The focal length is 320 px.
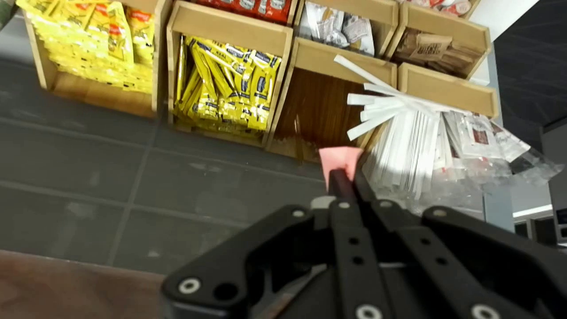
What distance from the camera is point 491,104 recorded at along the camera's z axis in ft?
1.708

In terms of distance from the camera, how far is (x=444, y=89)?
515 millimetres

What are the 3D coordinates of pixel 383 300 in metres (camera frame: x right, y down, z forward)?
(0.022, 0.031, 0.073)

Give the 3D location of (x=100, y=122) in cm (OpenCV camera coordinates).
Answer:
(-32.1, -6.6, 56.6)

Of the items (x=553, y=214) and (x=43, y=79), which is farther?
(x=553, y=214)

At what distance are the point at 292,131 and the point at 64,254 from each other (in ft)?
1.326

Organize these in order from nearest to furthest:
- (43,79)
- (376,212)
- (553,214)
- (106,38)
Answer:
(376,212), (106,38), (43,79), (553,214)

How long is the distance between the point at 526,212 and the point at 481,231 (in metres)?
3.512

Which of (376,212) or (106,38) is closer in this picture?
(376,212)

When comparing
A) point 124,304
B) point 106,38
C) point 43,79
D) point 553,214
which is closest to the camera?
point 124,304

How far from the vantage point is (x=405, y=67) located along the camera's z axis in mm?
513

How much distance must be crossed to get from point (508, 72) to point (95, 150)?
8.132 ft

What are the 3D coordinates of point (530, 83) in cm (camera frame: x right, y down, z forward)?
(167.0, -52.4, 221.3)

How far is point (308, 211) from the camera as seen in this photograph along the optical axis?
4.83 inches

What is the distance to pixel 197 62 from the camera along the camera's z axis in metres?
0.480

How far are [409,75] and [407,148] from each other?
11.6cm

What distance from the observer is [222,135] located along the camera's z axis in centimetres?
56.1

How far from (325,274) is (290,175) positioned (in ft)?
1.656

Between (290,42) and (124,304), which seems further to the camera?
(290,42)

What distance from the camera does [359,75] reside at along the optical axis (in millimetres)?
494

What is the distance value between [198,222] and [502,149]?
1.582ft

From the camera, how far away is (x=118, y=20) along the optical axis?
1.343 ft

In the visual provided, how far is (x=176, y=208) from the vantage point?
0.547 meters
